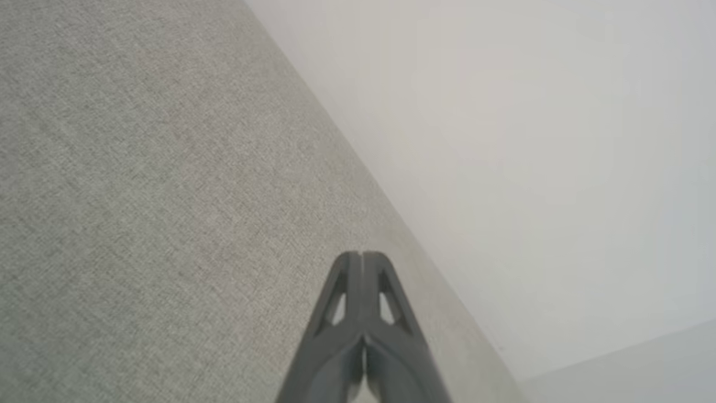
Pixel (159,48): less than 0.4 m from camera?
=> Yes.
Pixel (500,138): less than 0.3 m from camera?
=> No.
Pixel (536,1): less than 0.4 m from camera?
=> No.
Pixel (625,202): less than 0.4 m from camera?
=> No.
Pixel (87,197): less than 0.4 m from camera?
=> Yes.
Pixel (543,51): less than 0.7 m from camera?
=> Yes.
